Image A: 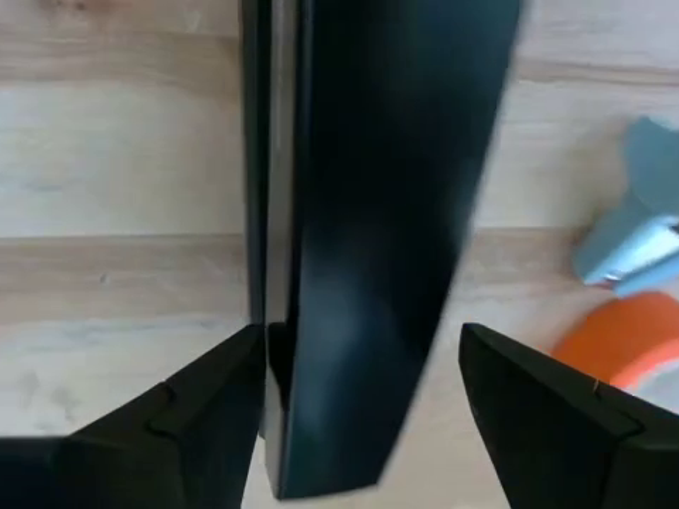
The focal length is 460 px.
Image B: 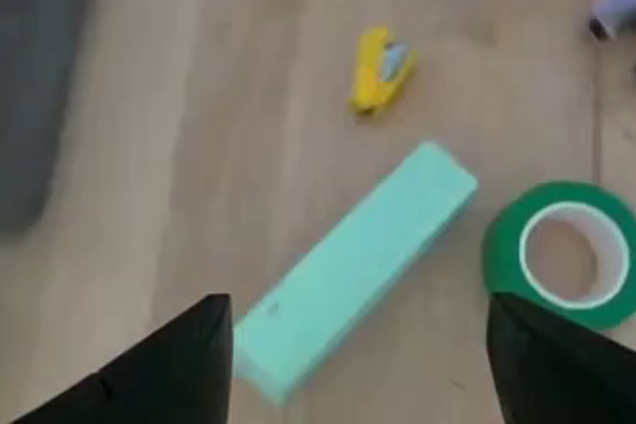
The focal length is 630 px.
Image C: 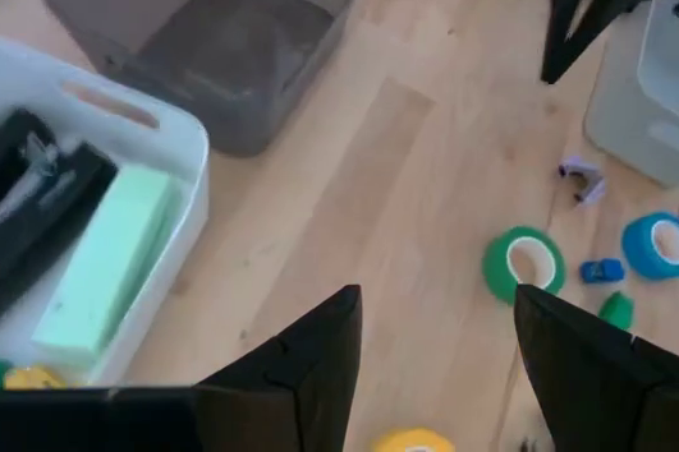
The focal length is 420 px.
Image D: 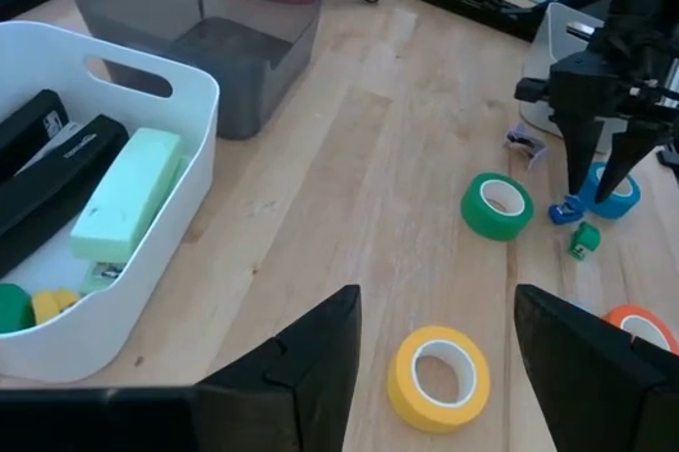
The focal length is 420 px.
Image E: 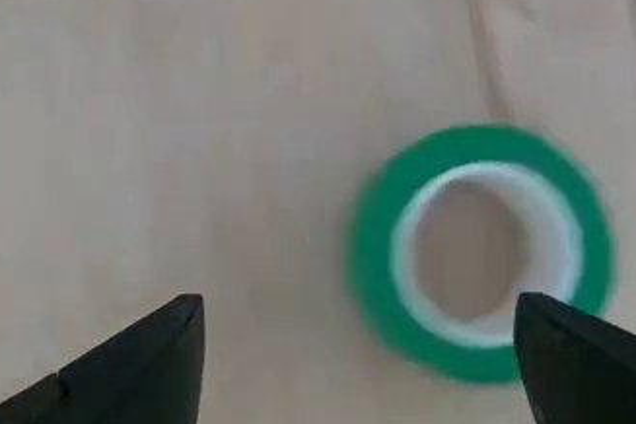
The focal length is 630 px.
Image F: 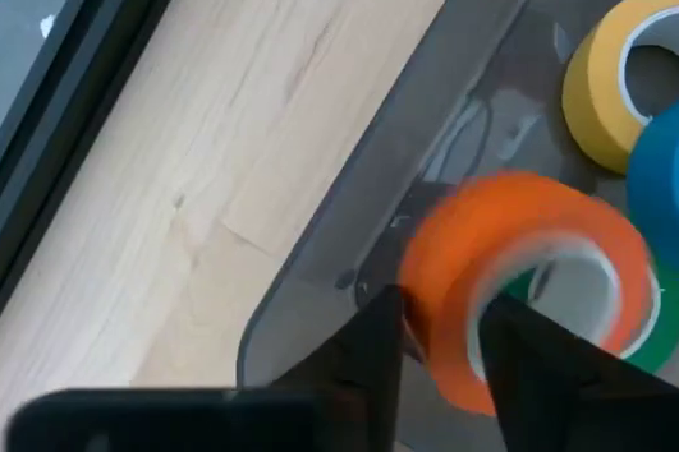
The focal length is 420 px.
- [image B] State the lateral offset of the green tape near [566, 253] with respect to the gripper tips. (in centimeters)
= 10 to the right
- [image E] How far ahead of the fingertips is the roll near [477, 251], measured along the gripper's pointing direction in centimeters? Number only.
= 6
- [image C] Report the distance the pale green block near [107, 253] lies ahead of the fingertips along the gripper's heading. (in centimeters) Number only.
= 11
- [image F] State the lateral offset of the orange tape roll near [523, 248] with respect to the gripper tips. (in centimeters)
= 2 to the right
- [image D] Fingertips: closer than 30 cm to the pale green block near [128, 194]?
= yes
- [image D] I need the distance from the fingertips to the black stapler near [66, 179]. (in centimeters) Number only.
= 26
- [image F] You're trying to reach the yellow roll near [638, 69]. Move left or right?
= right
